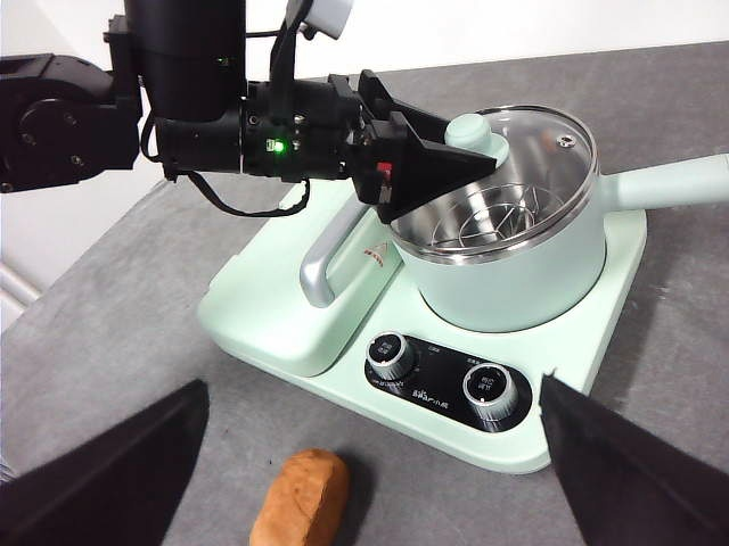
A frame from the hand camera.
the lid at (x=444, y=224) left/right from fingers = 5.5 cm right.
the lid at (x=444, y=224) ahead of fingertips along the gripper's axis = 28.3 cm.
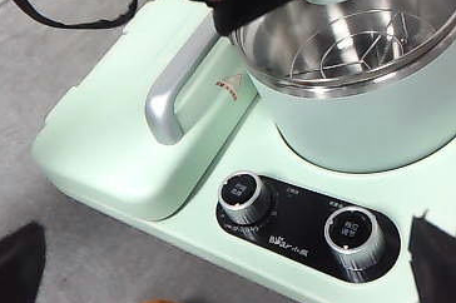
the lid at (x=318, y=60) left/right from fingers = 6.4 cm right.
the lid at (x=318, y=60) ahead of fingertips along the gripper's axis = 27.2 cm.
